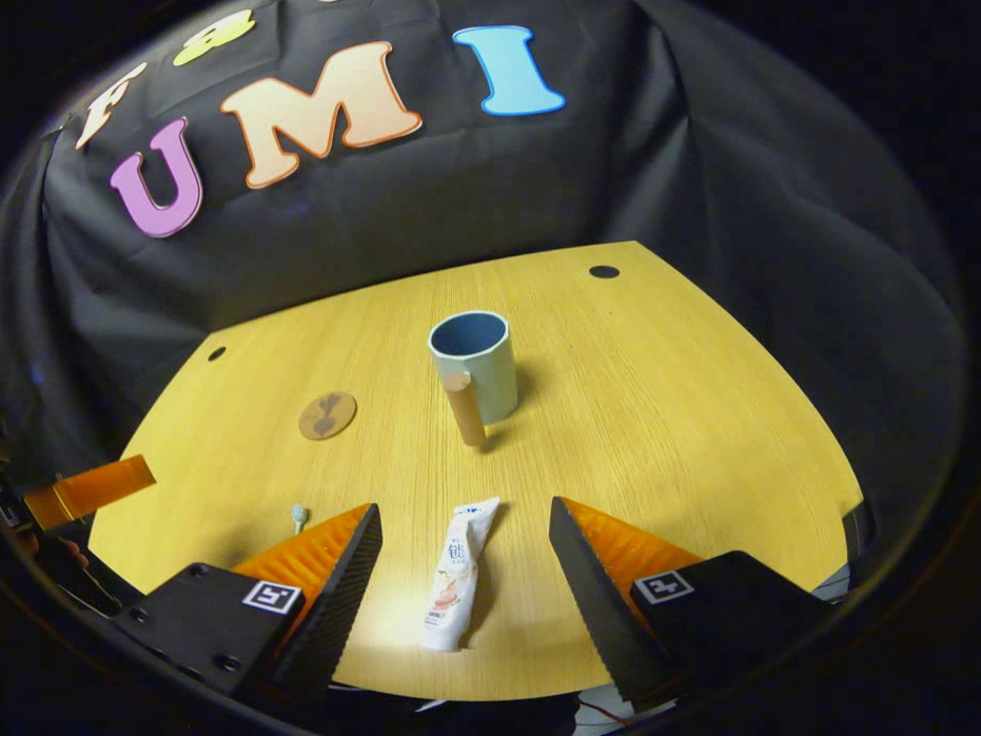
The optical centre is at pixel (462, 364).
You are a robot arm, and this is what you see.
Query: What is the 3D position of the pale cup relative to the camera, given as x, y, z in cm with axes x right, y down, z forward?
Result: 1.2, -0.3, 28.4
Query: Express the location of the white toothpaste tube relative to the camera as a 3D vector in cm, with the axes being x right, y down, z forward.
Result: -0.4, 16.9, 20.1
